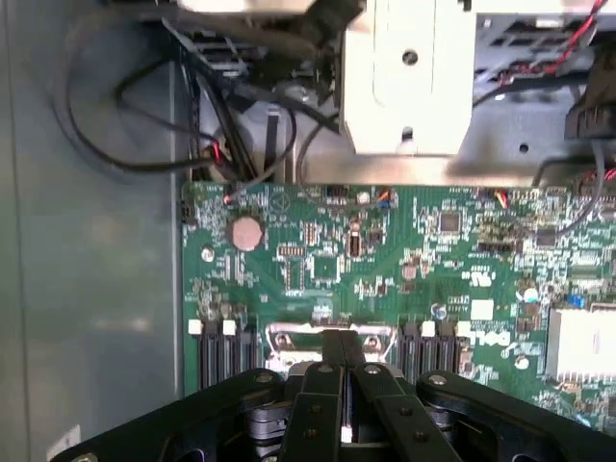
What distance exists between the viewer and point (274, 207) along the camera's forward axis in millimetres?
228

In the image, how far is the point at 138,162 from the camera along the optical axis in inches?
7.04

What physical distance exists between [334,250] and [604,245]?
0.528 ft

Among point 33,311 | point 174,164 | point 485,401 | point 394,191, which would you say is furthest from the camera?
point 394,191

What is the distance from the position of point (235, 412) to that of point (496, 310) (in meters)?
0.191

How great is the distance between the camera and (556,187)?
221 millimetres

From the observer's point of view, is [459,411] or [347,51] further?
[347,51]

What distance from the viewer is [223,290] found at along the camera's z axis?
23.4 cm

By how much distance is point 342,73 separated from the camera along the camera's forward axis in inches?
5.64

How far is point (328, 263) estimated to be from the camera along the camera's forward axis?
0.755ft

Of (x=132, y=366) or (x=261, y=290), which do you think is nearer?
(x=132, y=366)

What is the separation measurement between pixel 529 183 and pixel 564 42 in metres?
0.091

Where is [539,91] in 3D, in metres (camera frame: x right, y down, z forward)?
(0.141, -0.087, 0.228)

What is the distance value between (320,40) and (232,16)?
0.037 meters

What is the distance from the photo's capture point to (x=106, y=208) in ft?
0.495

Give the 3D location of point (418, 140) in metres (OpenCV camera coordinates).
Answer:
(0.042, -0.036, 0.142)

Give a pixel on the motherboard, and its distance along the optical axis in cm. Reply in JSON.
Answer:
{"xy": [386, 260], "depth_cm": 22.9}

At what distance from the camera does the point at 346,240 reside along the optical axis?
9.00 inches
